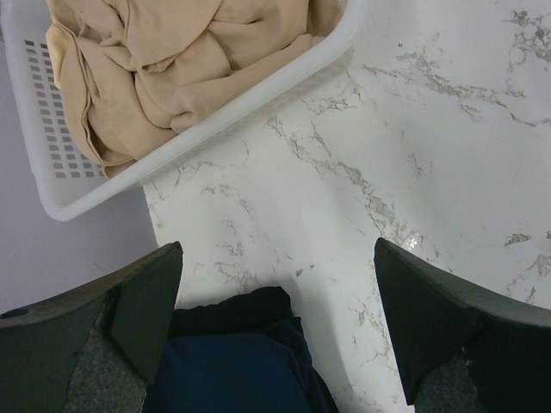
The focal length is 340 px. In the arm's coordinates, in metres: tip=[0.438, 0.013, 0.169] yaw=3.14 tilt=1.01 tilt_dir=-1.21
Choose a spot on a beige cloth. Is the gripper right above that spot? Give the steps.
Beige cloth: at (144, 68)
Going straight down, the gripper lands at: (370, 234)
Gap right in the picture ≈ -0.164 m
Gap up in the picture ≈ 0.142 m
Picture right, in the arm's axes = (cos(yaw), sin(yaw)) = (cos(3.14), sin(3.14)) = (-1.000, 0.002)
Picture up, in the arm's axes = (-sin(yaw), cos(yaw)) = (-0.002, -1.000)
Move = gap right * picture right + gap up * picture up = -0.164 * (-1.000, 0.002) + 0.142 * (-0.002, -1.000) = (0.164, -0.142) m
New position = tip + move = (0.438, 0.013) + (0.164, -0.142) = (0.602, -0.129) m
Distance to move = sqrt(0.164^2 + (-0.142)^2) = 0.217 m
Lined up (within 0.02 m)? 0.217 >= 0.02, so no
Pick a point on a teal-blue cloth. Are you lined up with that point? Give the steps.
Teal-blue cloth: at (256, 372)
Going straight down, the gripper lands at: (370, 234)
Gap right in the picture ≈ -0.068 m
Gap up in the picture ≈ -0.102 m
Picture right, in the arm's axes = (cos(yaw), sin(yaw)) = (cos(3.14), sin(3.14)) = (-1.000, 0.002)
Picture up, in the arm's axes = (-sin(yaw), cos(yaw)) = (-0.002, -1.000)
Move = gap right * picture right + gap up * picture up = -0.068 * (-1.000, 0.002) + (-0.102) * (-0.002, -1.000) = (0.068, 0.102) m
New position = tip + move = (0.438, 0.013) + (0.068, 0.102) = (0.506, 0.115) m
Distance to move = sqrt(0.068^2 + 0.102^2) = 0.123 m
Lined up (within 0.02 m)? 0.123 >= 0.02, so no
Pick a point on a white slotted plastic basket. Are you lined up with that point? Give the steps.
White slotted plastic basket: at (71, 184)
Going straight down, the gripper lands at: (370, 234)
Gap right in the picture ≈ -0.281 m
Gap up in the picture ≈ 0.050 m
Picture right, in the arm's axes = (cos(yaw), sin(yaw)) = (cos(3.14), sin(3.14)) = (-1.000, 0.002)
Picture up, in the arm's axes = (-sin(yaw), cos(yaw)) = (-0.002, -1.000)
Move = gap right * picture right + gap up * picture up = -0.281 * (-1.000, 0.002) + 0.050 * (-0.002, -1.000) = (0.281, -0.051) m
New position = tip + move = (0.438, 0.013) + (0.281, -0.051) = (0.719, -0.038) m
Distance to move = sqrt(0.281^2 + (-0.051)^2) = 0.286 m
Lined up (within 0.02 m)? 0.286 >= 0.02, so no
